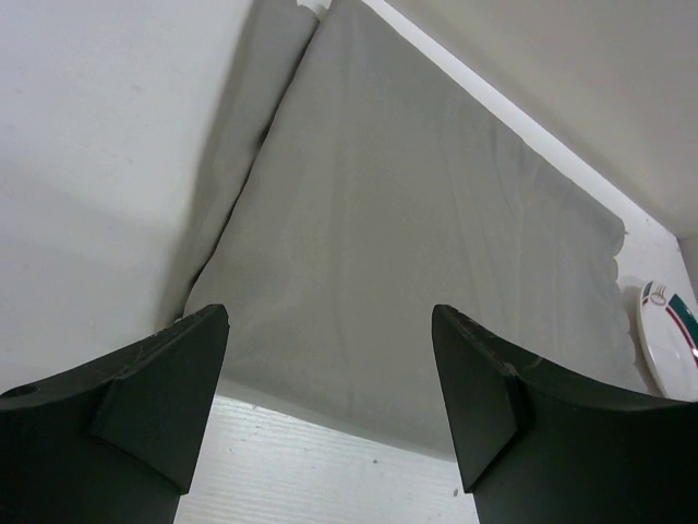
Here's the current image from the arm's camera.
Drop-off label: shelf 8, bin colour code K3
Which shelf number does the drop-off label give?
The label gives shelf 8.

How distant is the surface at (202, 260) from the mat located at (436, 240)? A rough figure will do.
20 cm

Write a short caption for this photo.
Grey cloth between two black gripper fingers

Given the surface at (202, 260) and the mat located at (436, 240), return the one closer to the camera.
The surface at (202, 260)

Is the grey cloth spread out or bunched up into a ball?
It is mostly spread out flat.

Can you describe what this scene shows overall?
A large grey cloth lies on a pale surface, with two black gripper fingers reaching in from the bottom corners. Part of a white plate with a green and red design shows at the right edge.

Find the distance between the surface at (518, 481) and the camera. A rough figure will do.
8 cm

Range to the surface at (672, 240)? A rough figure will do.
75 cm

